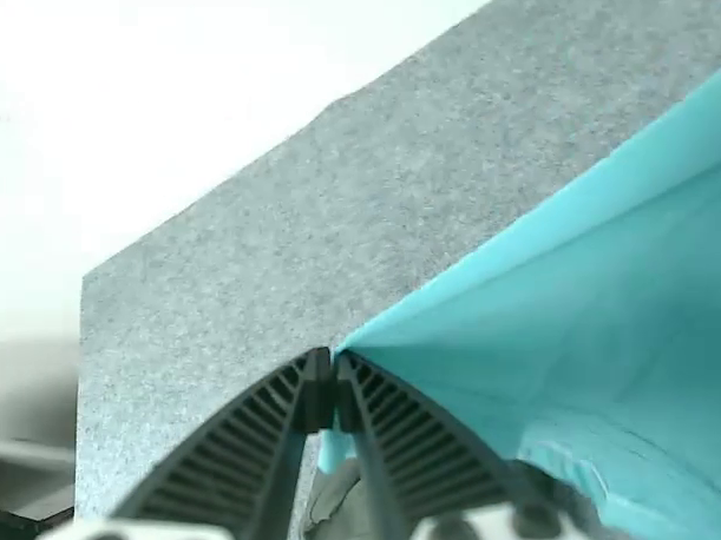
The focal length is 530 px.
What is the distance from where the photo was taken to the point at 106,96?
48.6cm

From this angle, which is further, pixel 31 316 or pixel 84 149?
pixel 31 316

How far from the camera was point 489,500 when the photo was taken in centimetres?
8.2

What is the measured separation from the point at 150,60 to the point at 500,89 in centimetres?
30.1

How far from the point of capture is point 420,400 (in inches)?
4.27

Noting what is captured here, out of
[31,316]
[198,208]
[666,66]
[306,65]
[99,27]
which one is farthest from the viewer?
[31,316]

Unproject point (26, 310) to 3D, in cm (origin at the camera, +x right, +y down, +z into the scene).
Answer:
(-45.7, 5.6, 73.2)

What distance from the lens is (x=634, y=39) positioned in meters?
0.38

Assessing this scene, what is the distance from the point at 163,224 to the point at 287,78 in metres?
0.23

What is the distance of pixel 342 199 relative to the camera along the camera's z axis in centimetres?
48.4

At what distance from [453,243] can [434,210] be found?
0.117 ft

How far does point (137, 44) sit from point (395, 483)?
1.540 feet

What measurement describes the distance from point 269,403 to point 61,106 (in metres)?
0.48

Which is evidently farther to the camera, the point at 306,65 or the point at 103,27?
the point at 306,65

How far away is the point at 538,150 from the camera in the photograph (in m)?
0.40

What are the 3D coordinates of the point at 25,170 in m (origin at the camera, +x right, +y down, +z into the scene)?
(-0.334, -0.099, 0.534)

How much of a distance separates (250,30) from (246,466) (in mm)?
455

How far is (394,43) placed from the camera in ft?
1.67

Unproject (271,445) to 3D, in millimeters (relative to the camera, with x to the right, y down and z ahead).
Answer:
(-16, 32, 97)

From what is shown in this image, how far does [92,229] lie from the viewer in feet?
2.08

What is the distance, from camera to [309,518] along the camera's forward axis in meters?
0.37

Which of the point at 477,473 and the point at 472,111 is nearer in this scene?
the point at 477,473

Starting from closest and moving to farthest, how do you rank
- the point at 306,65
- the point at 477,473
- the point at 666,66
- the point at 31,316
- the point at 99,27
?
the point at 477,473
the point at 666,66
the point at 99,27
the point at 306,65
the point at 31,316
